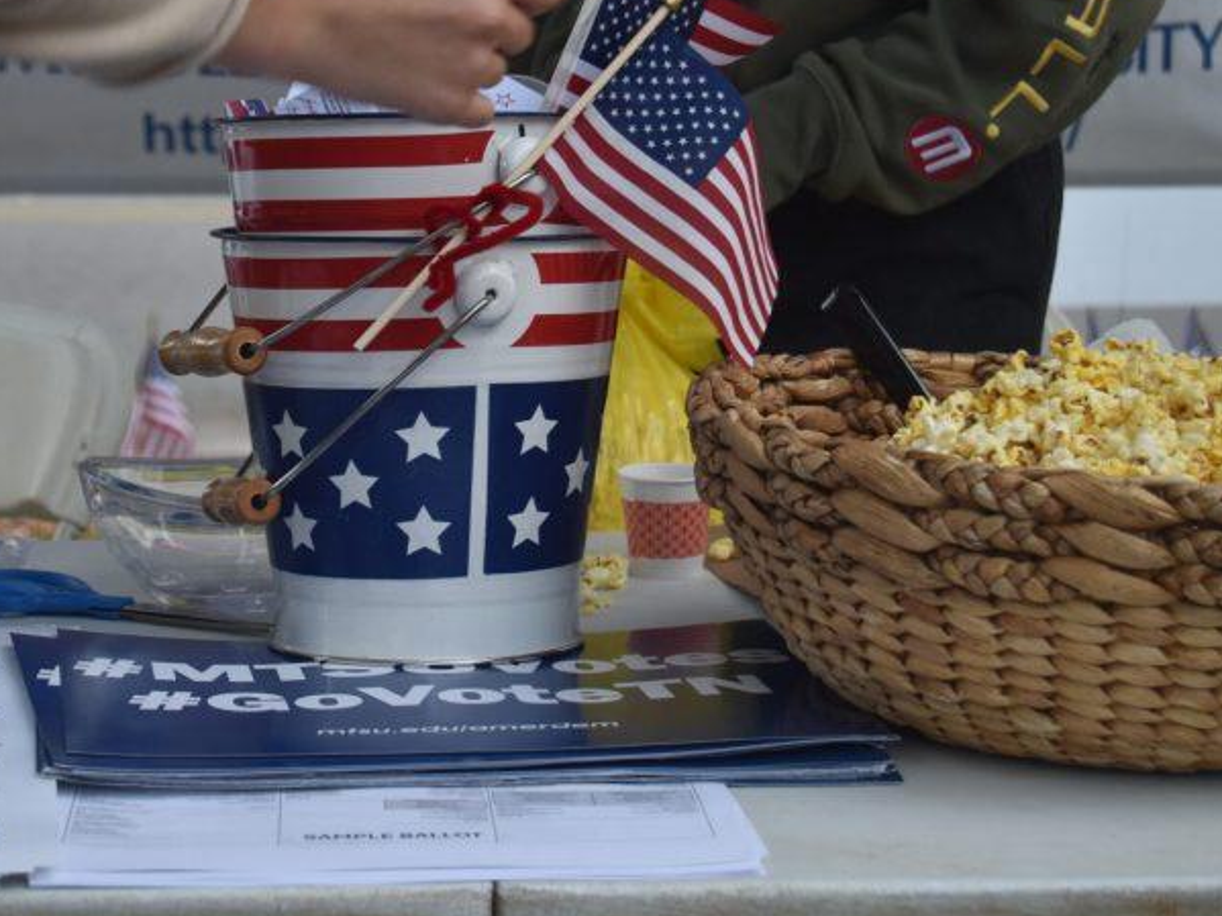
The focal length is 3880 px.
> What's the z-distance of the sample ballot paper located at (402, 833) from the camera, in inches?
roughly 65 inches
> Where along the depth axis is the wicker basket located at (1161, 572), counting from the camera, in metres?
roughly 1.66 metres
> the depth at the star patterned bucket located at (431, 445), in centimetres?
roughly 184 centimetres
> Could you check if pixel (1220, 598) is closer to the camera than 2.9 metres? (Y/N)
Y
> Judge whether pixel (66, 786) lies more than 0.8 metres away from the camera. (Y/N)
Y
